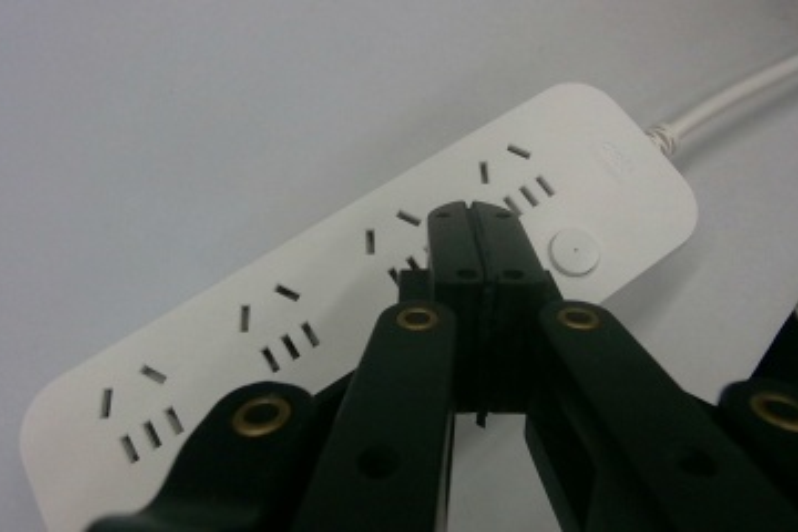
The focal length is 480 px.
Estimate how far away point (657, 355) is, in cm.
16.5
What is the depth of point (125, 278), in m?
0.170
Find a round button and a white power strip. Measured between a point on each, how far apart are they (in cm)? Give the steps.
Round button: at (573, 249), depth ≈ 14.2 cm
White power strip: at (564, 162), depth ≈ 15.2 cm
Difference across the image ≈ 2.8 cm
Depth difference = 15.2 - 14.2 = 1.0 cm
Straight-line distance = √(difference across the image² + depth difference²) = √(2.8² + 1.0²) = 3.0 cm
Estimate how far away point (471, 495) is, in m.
0.150
